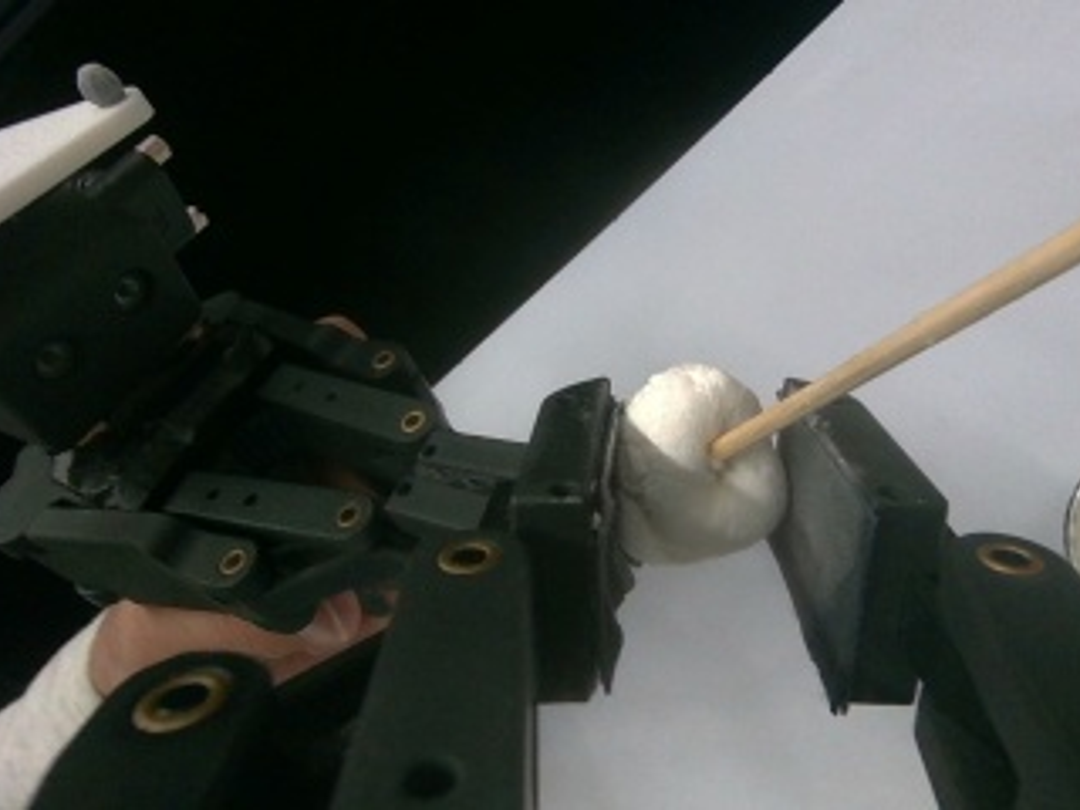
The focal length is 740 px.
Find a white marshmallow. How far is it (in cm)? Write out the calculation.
Location: (700, 507)
Endpoints: (700, 366), (700, 558)
Apparent size = 558 - 366 = 192 px
Actual size ≈ 2.7 cm
Distance = focal length * actual size / apparent size = 740 * 2.7 / 192 = 10.4 cm
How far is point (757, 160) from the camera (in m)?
0.380
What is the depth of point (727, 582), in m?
0.234
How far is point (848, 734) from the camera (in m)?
0.184
